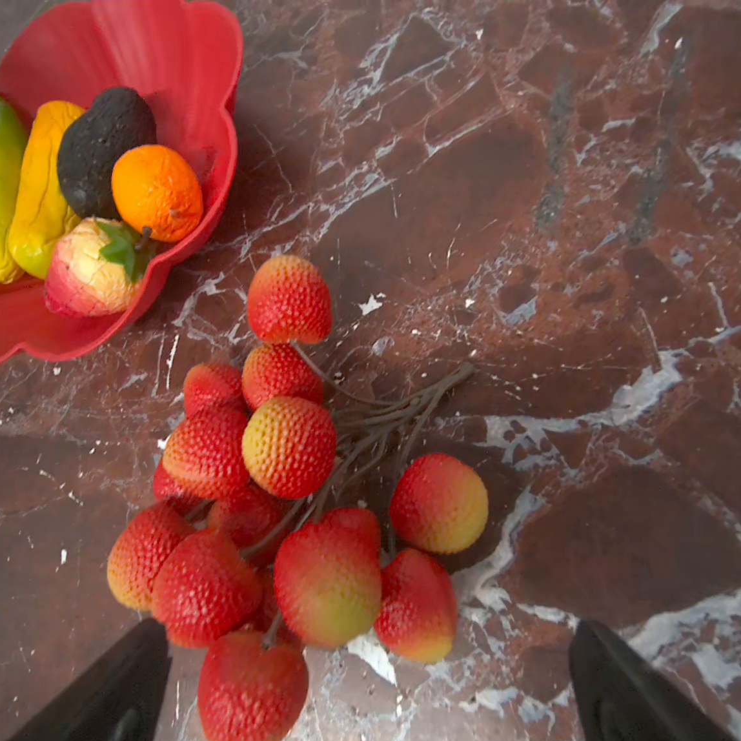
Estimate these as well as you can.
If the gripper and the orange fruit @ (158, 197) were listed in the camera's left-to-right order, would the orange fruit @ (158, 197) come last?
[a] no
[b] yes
[a] no

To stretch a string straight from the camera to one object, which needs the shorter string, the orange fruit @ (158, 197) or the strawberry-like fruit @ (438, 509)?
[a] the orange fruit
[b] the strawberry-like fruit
[b] the strawberry-like fruit

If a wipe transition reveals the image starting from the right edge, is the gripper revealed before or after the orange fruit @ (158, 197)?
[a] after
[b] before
[b] before

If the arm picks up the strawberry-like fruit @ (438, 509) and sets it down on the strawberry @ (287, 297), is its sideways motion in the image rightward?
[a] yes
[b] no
[b] no

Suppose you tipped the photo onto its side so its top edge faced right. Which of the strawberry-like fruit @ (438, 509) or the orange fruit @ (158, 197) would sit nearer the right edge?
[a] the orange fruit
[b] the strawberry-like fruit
[a] the orange fruit

